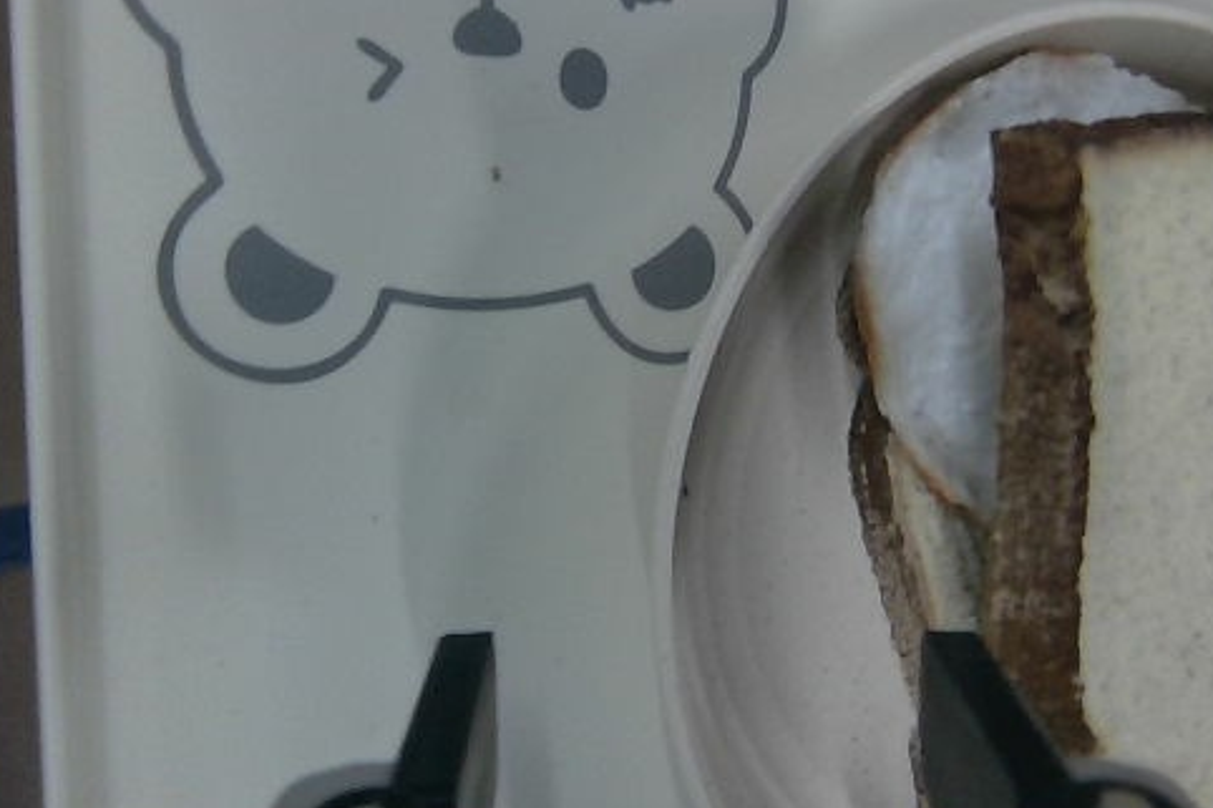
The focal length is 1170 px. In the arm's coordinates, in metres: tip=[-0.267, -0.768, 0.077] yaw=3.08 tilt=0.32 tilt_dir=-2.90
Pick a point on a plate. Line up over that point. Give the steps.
Plate: pixel (783, 683)
Spot straight below the gripper: (612, 607)
Error right in the picture: about 0.032 m
Error up in the picture: about -0.016 m
Picture right, in the arm's axes = (cos(yaw), sin(yaw)) = (cos(3.08), sin(3.08)) = (-0.998, 0.062)
Picture up, in the arm's axes = (-sin(yaw), cos(yaw)) = (-0.062, -0.998)
Move = error right * picture right + error up * picture up = 0.032 * (-0.998, 0.062) + (-0.016) * (-0.062, -0.998) = (-0.031, 0.018) m
Goal = tip + move = (-0.267, -0.768) + (-0.031, 0.018) = (-0.298, -0.750) m
Distance to move = sqrt((-0.031)^2 + 0.018^2) = 0.036 m
Lined up to begin with (within 0.02 m)? 0.036 >= 0.02, so no
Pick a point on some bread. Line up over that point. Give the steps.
Bread: pixel (1206, 552)
Spot straight below the gripper: (612, 607)
Error right in the picture: about 0.094 m
Error up in the picture: about 0.010 m
Picture right, in the arm's axes = (cos(yaw), sin(yaw)) = (cos(3.08), sin(3.08)) = (-0.998, 0.062)
Picture up, in the arm's axes = (-sin(yaw), cos(yaw)) = (-0.062, -0.998)
Move = error right * picture right + error up * picture up = 0.094 * (-0.998, 0.062) + 0.010 * (-0.062, -0.998) = (-0.094, -0.004) m
Goal = tip + move = (-0.267, -0.768) + (-0.094, -0.004) = (-0.361, -0.772) m
Distance to move = sqrt((-0.094)^2 + (-0.004)^2) = 0.094 m
Lined up to begin with (within 0.02 m)? 0.094 >= 0.02, so no
